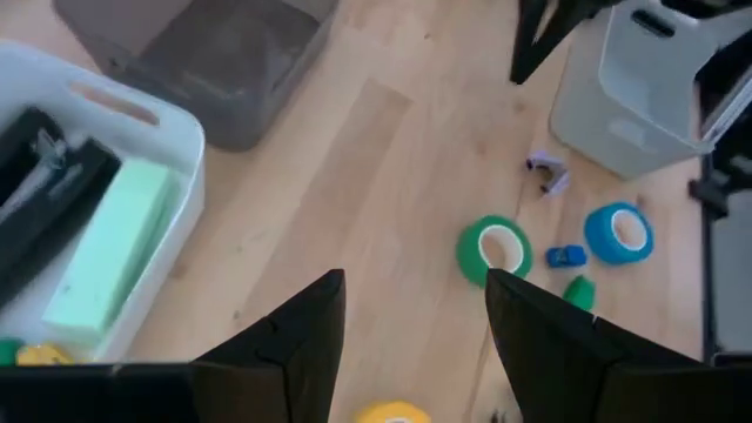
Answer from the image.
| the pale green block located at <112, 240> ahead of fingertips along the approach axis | 4 inches |
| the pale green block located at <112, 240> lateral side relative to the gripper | left |
